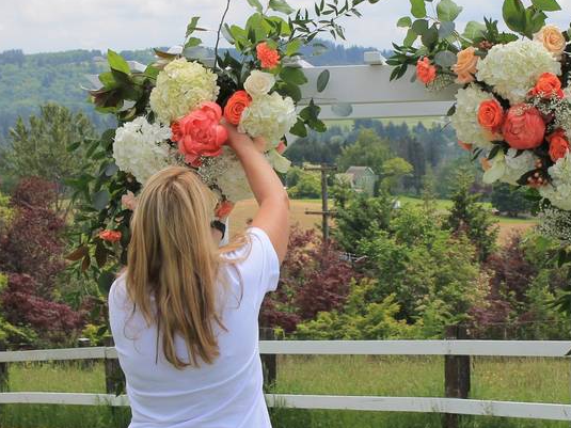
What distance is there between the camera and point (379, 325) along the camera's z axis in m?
15.2

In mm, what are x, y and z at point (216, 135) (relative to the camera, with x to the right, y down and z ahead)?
(-259, -297, 4112)

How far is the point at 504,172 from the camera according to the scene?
13.2 feet

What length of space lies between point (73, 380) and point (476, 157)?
890cm

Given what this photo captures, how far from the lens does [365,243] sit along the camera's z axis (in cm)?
1927

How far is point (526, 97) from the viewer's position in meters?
3.91

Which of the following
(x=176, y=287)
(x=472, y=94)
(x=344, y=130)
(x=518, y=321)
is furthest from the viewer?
(x=344, y=130)

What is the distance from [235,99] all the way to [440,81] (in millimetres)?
801

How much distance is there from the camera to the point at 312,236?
20.6 meters

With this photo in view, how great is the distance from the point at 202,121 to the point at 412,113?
3.19 ft

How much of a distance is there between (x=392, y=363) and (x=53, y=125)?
131 ft

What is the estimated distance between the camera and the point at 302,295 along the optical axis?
1671 cm

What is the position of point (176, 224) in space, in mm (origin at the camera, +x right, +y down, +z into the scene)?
(-281, 28, 2840)

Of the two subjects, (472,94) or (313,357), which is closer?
(472,94)

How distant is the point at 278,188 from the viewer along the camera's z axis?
3.50m

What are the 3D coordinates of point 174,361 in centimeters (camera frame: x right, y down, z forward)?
(-29, 38, 286)

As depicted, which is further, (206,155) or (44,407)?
(44,407)

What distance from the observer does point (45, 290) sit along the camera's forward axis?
64.4 feet

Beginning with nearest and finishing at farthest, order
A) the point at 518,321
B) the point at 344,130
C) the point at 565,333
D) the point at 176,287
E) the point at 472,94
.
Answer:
the point at 176,287
the point at 472,94
the point at 565,333
the point at 518,321
the point at 344,130

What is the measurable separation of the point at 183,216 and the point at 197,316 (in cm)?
26

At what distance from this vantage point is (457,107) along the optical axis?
4.06m

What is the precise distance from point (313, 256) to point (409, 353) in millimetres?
10048

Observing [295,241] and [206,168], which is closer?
[206,168]
